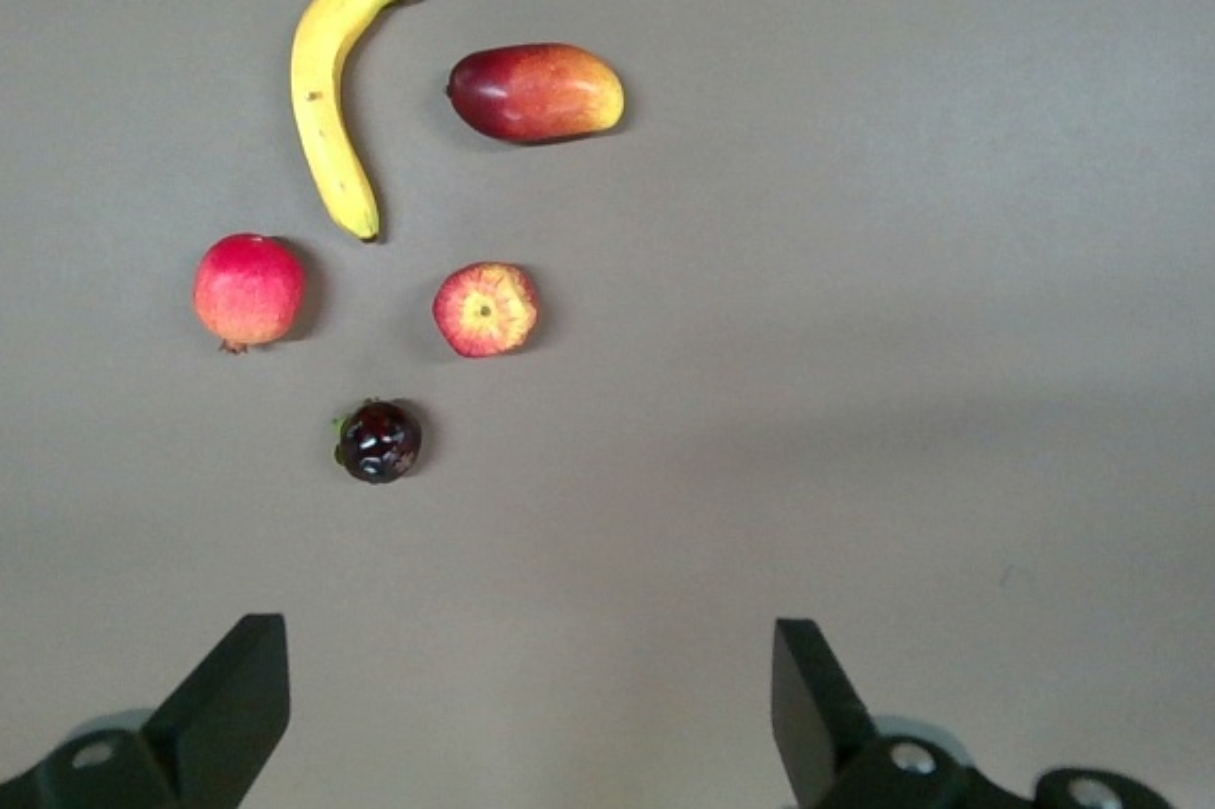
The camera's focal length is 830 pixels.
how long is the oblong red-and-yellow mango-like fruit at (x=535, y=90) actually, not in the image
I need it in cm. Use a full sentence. End to end, the oblong red-and-yellow mango-like fruit at (x=535, y=90) spans about 12.1 centimeters.
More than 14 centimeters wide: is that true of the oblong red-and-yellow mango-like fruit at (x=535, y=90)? no
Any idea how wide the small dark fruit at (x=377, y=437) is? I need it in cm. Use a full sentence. The small dark fruit at (x=377, y=437) has a width of 5.8 centimeters.
